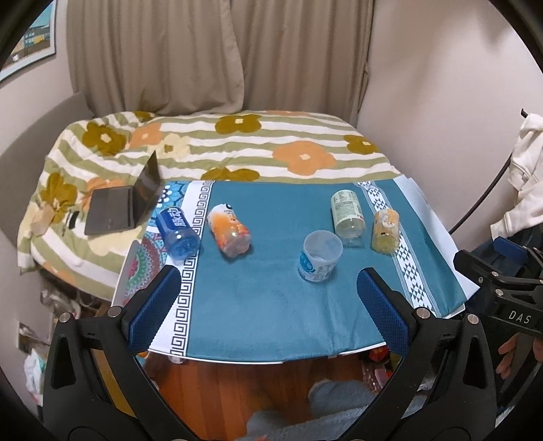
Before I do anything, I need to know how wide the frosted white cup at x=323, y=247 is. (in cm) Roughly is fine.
6 cm, roughly.
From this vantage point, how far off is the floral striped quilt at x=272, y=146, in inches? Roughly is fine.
39 in from the camera.
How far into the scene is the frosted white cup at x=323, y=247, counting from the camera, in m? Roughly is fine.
It's 0.33 m away.
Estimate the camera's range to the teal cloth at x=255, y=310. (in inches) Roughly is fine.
Approximately 12 in.
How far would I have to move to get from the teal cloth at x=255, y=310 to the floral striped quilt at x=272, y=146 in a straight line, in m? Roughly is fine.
My estimate is 0.82 m.
